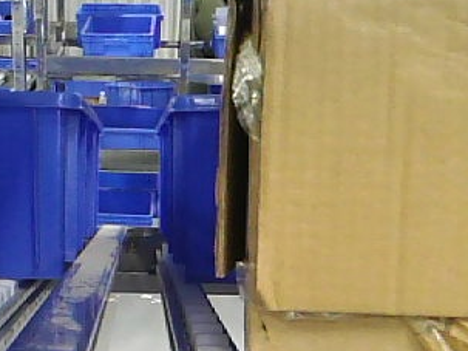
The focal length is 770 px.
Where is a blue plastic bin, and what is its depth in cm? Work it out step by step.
Position in the image: (42, 132)
Edges: (39, 277), (45, 93)
Size in pixels = sqrt((45 - 39)**2 + (277 - 93)**2) = 184 px
Real size ~ 17.0 cm
Distance from the camera = focal length * real size / size in pixels = 770 * 17.0 / 184 = 71.1 cm
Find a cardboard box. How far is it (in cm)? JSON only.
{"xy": [420, 194], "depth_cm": 36.5}
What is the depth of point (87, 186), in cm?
91.4
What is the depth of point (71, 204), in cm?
79.2
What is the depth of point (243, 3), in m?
0.42
